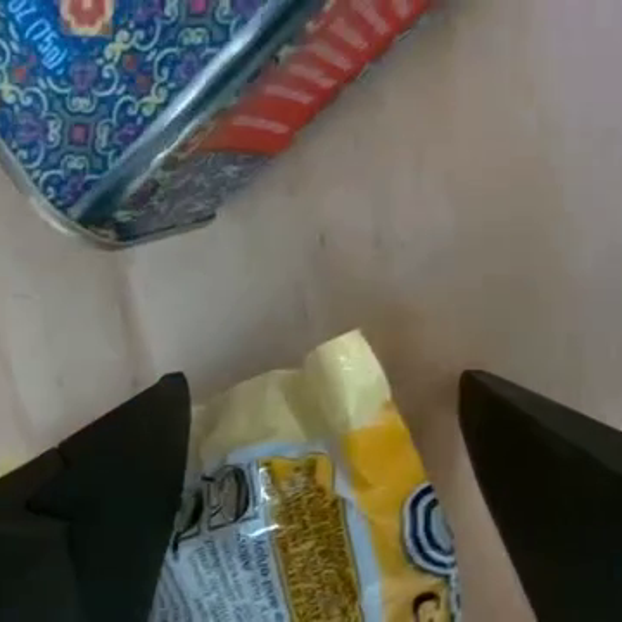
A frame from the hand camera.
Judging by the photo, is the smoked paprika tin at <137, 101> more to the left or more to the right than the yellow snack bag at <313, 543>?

left

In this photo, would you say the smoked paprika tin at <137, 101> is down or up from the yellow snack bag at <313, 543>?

up

